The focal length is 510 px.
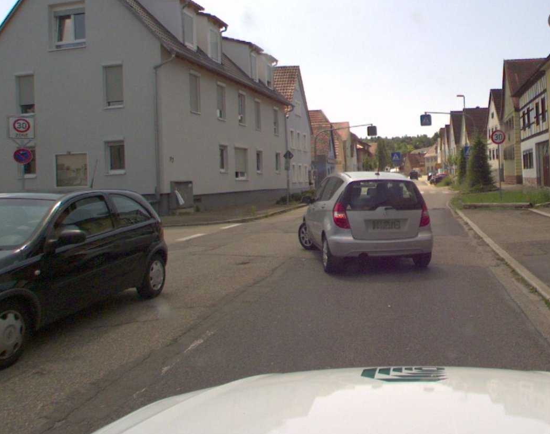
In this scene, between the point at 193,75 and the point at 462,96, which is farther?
the point at 462,96

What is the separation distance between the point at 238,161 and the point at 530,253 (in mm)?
21241

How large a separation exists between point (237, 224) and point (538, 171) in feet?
74.1

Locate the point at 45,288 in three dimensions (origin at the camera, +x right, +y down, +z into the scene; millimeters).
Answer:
(-1943, 598, 5217)

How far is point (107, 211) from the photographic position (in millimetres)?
6940

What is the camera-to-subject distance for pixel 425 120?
123ft

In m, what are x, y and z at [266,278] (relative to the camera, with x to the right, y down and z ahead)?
(-0.05, 0.89, 8.01)

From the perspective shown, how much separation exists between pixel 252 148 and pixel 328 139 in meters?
22.9

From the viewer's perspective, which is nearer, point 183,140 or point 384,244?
point 384,244

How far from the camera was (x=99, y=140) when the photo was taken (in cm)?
2265

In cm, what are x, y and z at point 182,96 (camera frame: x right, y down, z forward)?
(-370, -509, 2277)

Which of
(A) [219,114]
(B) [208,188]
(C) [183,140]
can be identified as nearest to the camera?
(C) [183,140]

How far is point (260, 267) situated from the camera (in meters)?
8.96

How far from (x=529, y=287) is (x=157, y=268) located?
496cm

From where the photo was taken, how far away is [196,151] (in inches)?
939

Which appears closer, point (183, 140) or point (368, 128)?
point (183, 140)

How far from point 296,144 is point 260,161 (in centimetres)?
822

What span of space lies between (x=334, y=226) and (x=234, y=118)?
2088 cm

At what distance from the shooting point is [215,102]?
84.4ft

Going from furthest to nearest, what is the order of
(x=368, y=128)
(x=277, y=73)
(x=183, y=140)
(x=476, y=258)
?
(x=368, y=128) > (x=277, y=73) > (x=183, y=140) > (x=476, y=258)

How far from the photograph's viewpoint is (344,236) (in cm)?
774

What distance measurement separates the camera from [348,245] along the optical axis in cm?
770

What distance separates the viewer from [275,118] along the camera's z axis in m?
34.6
